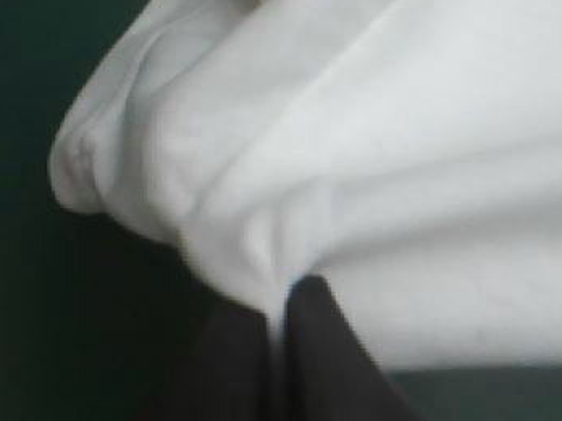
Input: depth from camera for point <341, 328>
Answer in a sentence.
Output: I'd say 10 cm.
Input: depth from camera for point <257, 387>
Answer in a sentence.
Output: I'd say 9 cm.
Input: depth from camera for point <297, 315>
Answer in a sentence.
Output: I'd say 10 cm.
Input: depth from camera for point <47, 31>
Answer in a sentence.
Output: I'd say 21 cm.
